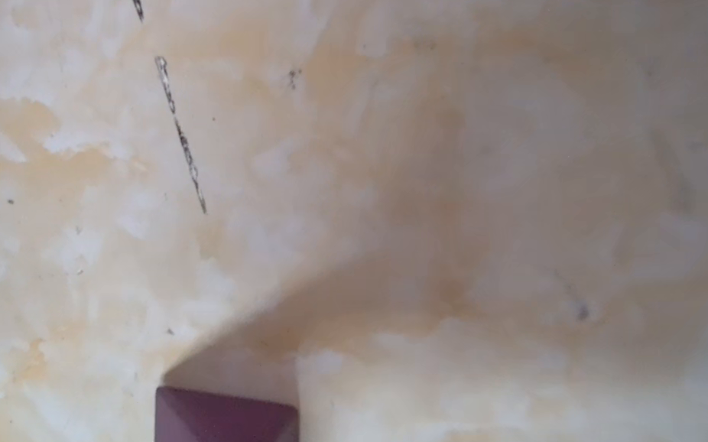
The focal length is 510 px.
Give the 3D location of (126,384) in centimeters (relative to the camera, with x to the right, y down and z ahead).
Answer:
(-6.8, 4.6, 14.3)

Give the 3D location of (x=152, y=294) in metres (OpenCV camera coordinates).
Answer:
(-0.058, 0.020, 0.140)

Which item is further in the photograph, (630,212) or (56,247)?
(56,247)

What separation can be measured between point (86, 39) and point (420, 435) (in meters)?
0.14

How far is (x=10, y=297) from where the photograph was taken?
5.83 inches

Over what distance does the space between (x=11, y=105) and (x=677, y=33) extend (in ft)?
0.56

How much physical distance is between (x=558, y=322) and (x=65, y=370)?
136 millimetres

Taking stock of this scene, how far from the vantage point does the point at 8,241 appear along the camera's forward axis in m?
0.15

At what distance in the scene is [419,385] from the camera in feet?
0.43

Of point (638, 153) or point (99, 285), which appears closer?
point (638, 153)

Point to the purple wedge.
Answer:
(216, 437)

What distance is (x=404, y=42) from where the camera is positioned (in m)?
0.13

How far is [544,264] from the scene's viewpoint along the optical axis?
125 mm

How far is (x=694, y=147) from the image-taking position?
0.394 feet

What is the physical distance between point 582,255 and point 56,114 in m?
0.14

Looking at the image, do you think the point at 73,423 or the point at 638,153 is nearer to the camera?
the point at 638,153

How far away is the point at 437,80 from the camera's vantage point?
126mm

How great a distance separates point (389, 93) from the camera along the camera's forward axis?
0.13m
